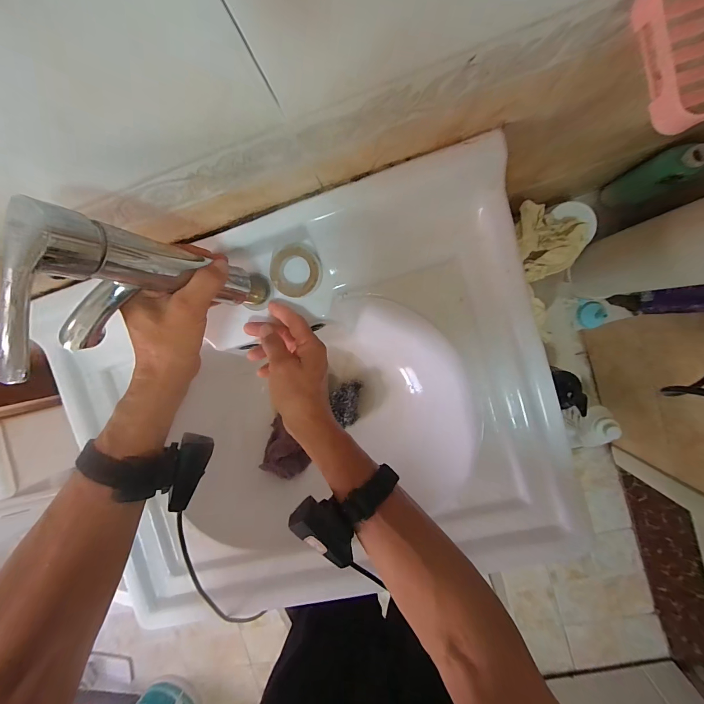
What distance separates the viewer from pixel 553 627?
1.122 metres

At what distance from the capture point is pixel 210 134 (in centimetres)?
22.1

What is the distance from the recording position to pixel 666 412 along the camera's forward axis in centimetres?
80.7

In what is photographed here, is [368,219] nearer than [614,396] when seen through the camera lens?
Yes

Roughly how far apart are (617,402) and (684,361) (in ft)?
0.976

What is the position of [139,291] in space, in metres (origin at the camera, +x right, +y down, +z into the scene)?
(-0.187, -0.054, 0.289)

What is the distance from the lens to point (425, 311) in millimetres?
418

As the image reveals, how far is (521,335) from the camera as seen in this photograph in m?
0.359

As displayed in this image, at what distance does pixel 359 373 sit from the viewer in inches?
21.91

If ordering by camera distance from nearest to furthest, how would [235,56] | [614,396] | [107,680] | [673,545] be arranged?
[235,56] < [614,396] < [673,545] < [107,680]

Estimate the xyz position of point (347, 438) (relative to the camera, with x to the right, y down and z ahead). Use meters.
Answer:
(-0.005, 0.087, 0.330)

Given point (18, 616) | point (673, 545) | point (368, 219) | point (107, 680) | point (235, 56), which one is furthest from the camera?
point (107, 680)

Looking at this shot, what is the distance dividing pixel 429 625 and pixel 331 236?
0.391m

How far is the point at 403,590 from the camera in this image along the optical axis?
299 millimetres

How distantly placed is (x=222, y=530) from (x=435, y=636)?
330mm

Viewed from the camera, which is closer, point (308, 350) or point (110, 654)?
point (308, 350)

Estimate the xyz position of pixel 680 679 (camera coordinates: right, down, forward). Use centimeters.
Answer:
(102.3, 102.2, 102.2)

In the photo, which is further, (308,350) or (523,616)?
(523,616)

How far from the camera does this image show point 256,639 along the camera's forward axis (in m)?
1.325

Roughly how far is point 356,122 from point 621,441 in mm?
1213

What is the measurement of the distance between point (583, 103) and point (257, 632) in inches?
72.05

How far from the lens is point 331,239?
37.7 centimetres

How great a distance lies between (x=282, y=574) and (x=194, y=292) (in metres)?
0.419
